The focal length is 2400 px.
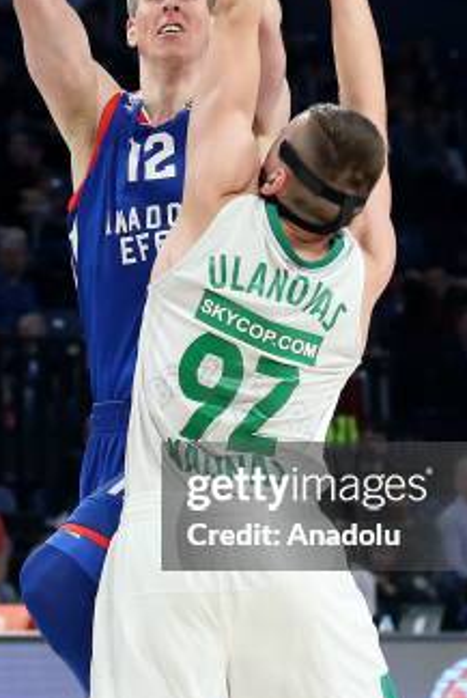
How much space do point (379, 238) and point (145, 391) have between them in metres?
0.63

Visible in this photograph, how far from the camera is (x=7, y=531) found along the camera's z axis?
14.2m

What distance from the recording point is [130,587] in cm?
461

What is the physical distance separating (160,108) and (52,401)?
927cm

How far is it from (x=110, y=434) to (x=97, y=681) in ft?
3.65

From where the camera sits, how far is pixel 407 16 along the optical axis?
85.5ft

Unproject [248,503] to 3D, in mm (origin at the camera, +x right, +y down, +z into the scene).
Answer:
(29, 299, 4685)

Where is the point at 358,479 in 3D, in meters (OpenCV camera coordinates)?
(0.69, 0.72, 13.23)

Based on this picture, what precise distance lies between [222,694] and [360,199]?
99 cm

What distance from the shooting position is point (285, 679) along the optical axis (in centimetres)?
458

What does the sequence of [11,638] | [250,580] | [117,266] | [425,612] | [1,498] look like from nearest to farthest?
1. [250,580]
2. [117,266]
3. [11,638]
4. [425,612]
5. [1,498]

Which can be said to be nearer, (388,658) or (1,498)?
(388,658)

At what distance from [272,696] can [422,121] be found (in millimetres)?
18302

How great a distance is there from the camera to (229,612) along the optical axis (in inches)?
179

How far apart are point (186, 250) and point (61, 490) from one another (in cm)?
1041

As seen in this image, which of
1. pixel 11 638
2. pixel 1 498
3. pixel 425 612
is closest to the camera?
pixel 11 638

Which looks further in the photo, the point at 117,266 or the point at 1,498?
the point at 1,498

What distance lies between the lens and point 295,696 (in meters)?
4.59

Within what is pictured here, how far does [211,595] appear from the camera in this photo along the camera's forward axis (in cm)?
456

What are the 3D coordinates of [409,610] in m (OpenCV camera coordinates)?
(0.92, 1.37, 12.62)

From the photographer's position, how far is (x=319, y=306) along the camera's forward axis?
15.4 feet

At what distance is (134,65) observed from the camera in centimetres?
2109

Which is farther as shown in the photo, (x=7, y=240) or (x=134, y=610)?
(x=7, y=240)
